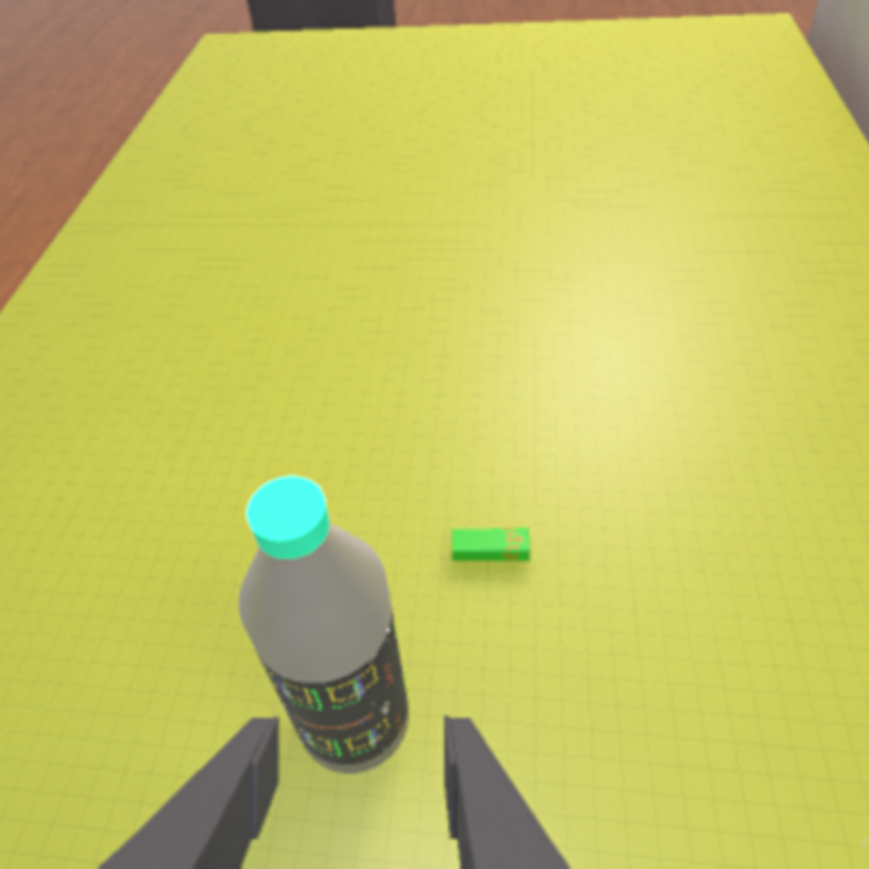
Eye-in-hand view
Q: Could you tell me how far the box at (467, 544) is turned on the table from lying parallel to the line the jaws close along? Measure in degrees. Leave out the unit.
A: 2
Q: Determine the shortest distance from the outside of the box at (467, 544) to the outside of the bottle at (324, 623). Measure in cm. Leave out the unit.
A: 8.6
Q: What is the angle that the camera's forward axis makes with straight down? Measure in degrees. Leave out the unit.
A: 42
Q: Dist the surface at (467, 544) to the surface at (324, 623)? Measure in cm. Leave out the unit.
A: 20.6
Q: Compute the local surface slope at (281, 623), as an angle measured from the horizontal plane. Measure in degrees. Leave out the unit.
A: 64
